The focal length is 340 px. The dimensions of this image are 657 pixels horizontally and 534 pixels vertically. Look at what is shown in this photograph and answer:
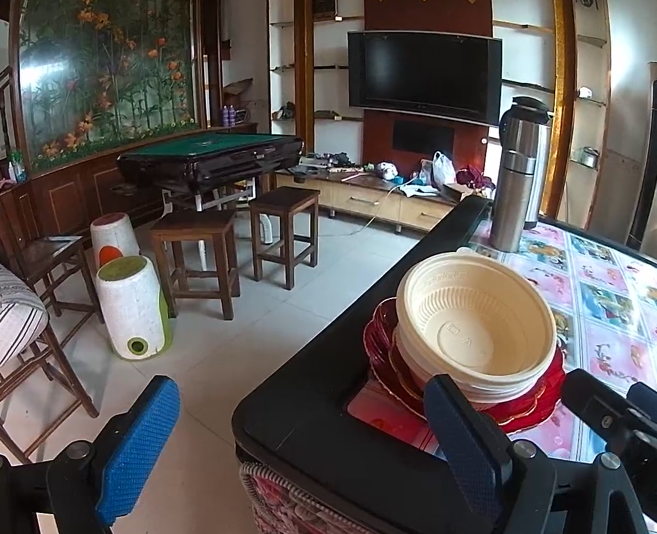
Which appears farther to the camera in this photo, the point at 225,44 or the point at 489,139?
the point at 225,44

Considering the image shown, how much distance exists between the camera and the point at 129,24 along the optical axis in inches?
79.72

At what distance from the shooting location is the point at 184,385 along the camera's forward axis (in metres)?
1.192

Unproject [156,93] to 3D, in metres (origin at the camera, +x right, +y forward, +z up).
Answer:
(-1.538, 2.566, 1.635)

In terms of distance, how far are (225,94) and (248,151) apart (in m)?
2.038

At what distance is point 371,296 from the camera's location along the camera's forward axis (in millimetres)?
438

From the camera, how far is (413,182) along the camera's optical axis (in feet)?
8.597

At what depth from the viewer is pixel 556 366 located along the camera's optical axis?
0.265 metres

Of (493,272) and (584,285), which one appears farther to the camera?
(584,285)

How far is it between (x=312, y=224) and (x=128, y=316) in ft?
3.731

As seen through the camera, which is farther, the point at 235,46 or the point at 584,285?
the point at 235,46

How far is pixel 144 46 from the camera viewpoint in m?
2.247

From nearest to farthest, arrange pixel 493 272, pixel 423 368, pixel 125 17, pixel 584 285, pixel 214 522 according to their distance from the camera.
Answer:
pixel 423 368
pixel 493 272
pixel 584 285
pixel 214 522
pixel 125 17

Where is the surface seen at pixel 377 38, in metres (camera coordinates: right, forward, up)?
(0.434, 2.287, 1.834)

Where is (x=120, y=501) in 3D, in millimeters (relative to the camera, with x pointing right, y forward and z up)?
(-49, 56, -56)

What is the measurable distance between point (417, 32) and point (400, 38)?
0.159 m

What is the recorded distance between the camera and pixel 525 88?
1.989 meters

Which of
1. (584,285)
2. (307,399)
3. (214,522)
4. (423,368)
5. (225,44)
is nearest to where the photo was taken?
(423,368)

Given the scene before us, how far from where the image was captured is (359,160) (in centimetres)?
299.1

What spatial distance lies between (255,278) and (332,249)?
0.615 m

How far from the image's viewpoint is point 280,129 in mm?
3167

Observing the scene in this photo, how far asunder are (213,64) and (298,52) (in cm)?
96.0

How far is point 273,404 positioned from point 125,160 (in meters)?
2.066
